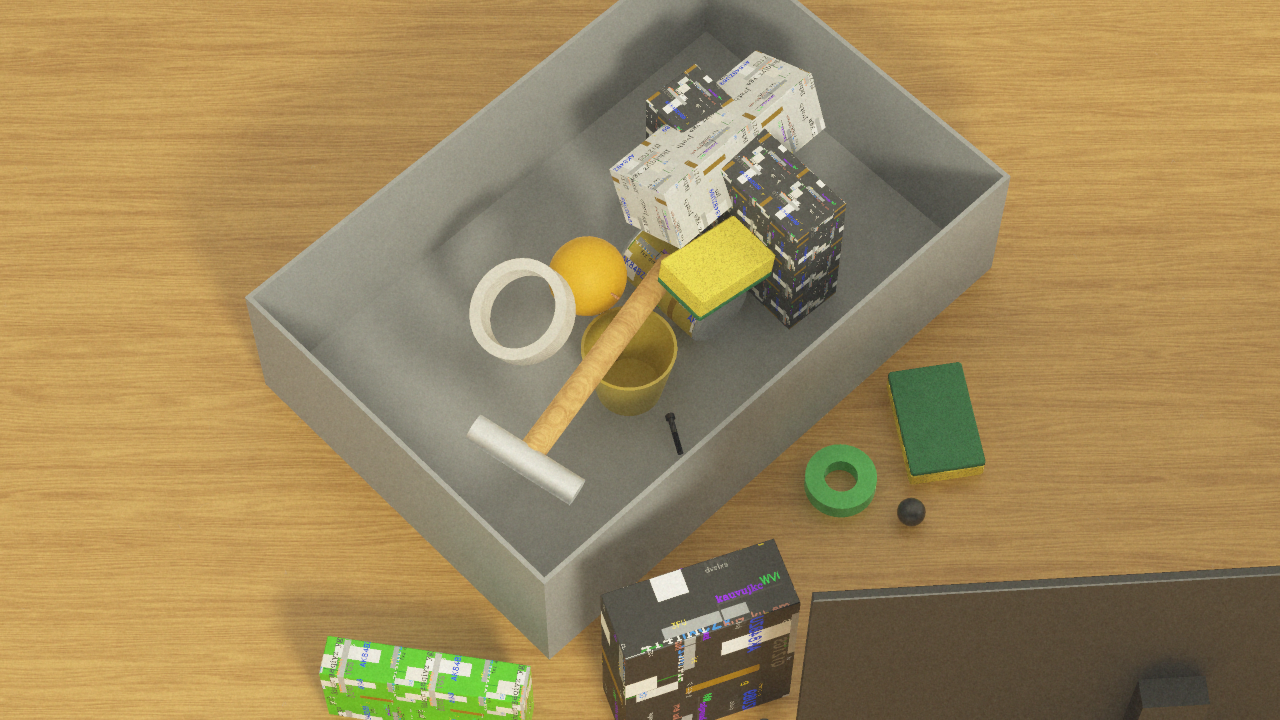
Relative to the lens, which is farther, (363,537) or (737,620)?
(363,537)

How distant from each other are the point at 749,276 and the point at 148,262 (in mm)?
607

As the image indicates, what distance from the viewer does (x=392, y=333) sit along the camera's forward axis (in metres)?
2.863

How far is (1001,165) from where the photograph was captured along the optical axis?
2.959 metres

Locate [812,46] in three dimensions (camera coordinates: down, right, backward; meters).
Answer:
(-0.307, 0.169, -2.877)

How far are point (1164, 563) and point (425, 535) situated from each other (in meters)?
0.692

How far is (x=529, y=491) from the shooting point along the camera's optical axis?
2.782m

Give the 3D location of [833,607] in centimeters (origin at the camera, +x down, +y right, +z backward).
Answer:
(18.8, 14.7, -222.9)

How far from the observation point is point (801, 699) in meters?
2.391

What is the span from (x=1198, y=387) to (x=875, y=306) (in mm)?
353

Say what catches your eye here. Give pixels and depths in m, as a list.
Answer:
- bolt [674, 432]: 2.805 m
- hammer [568, 400]: 2.655 m

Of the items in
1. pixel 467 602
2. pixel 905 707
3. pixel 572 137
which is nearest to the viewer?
pixel 905 707

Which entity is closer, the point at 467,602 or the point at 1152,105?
the point at 467,602

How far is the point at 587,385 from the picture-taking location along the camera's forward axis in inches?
105.29

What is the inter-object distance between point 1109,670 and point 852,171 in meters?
0.743

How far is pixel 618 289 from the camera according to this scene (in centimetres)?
277.0

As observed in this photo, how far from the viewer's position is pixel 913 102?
109.99 inches

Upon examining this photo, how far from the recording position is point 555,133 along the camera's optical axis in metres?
2.931
